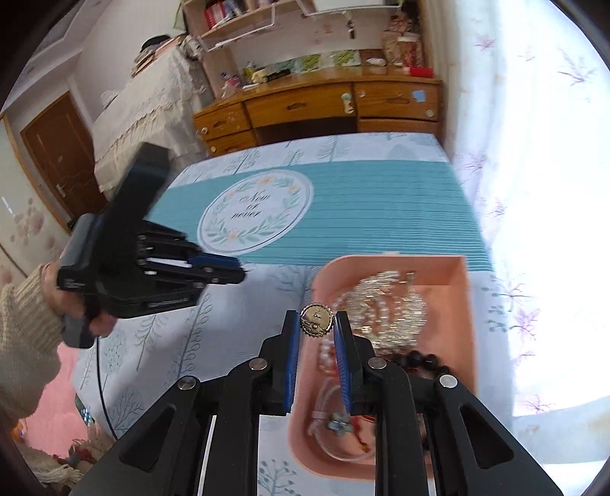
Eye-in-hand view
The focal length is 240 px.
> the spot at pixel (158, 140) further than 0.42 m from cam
Yes
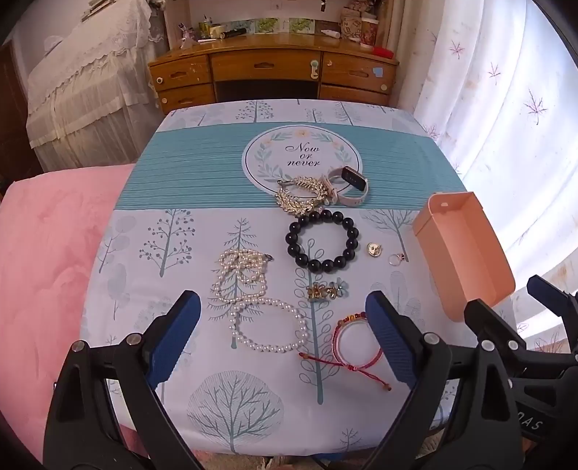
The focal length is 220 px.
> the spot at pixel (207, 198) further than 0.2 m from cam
Yes
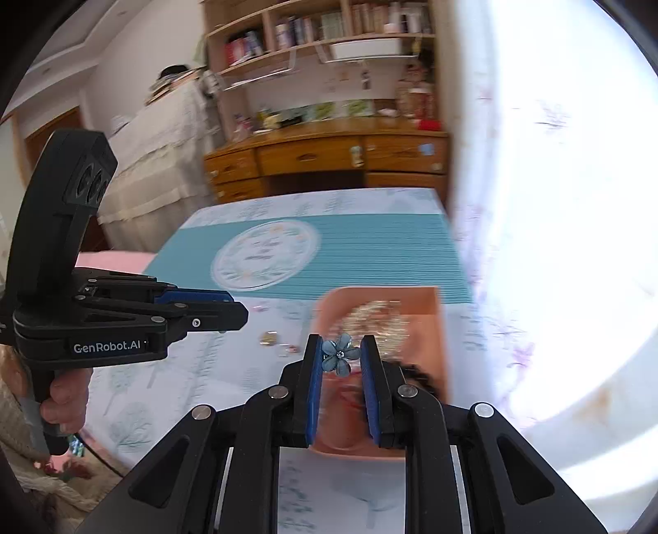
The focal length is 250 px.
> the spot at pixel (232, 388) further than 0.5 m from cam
No
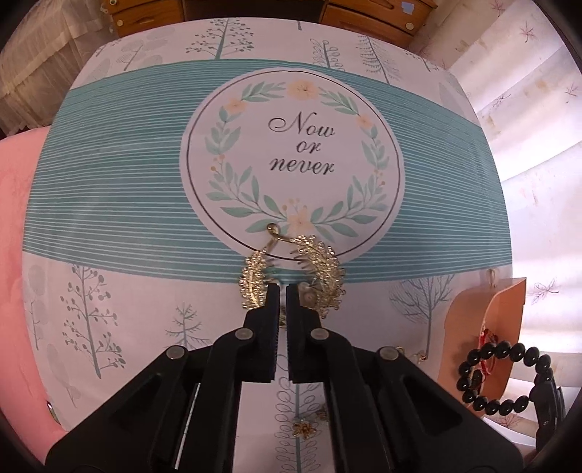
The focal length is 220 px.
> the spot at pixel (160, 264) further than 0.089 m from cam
Yes
